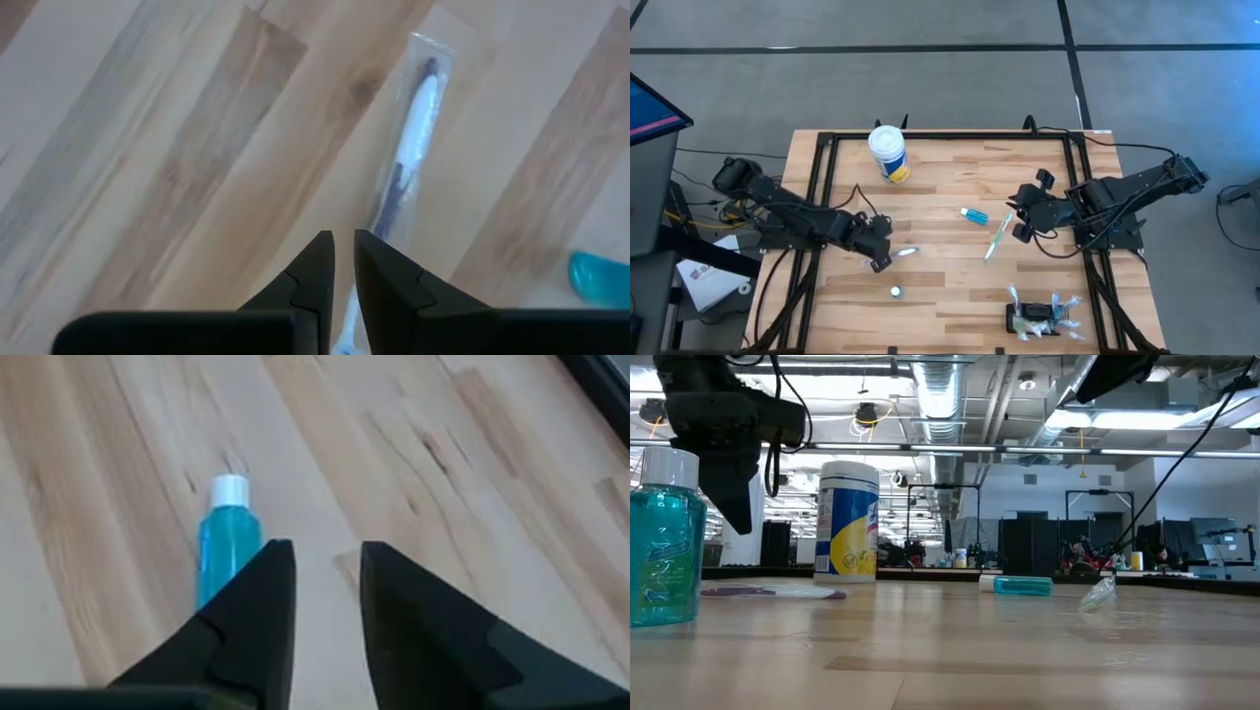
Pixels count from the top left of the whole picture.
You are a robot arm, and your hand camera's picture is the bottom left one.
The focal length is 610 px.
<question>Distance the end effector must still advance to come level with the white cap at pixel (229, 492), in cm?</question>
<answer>23.0cm.</answer>
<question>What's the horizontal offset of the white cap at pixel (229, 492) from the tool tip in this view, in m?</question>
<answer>Left: 0.035m.</answer>
